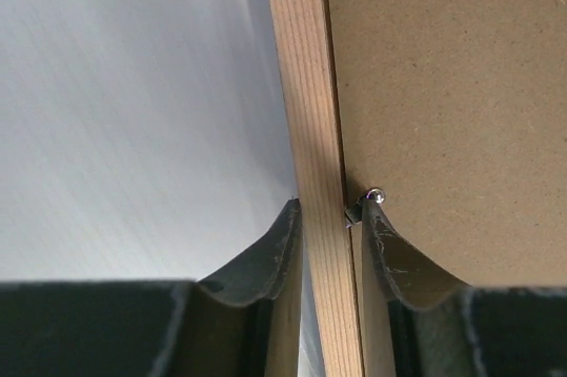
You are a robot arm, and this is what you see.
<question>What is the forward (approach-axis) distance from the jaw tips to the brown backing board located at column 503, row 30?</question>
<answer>roughly 3.2 cm</answer>
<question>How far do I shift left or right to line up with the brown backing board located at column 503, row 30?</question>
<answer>5.7 cm to the right</answer>
